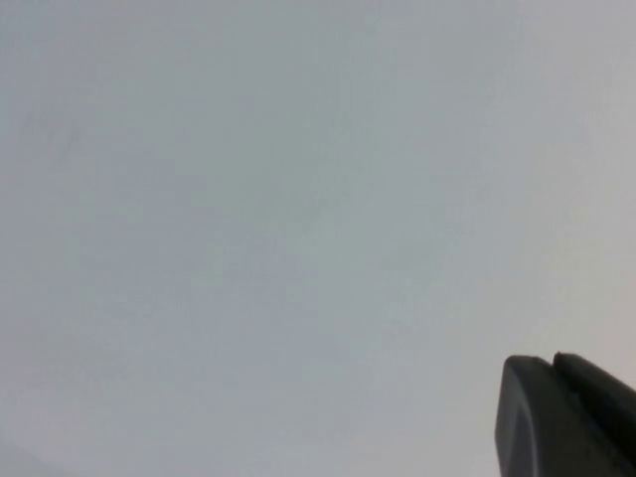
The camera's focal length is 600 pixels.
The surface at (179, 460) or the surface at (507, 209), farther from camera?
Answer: the surface at (179, 460)
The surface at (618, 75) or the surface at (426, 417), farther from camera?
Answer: the surface at (426, 417)
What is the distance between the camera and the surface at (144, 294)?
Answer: approx. 17.9 inches
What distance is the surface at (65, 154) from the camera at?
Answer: approx. 16.8 inches
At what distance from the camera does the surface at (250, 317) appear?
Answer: approx. 18.0 inches
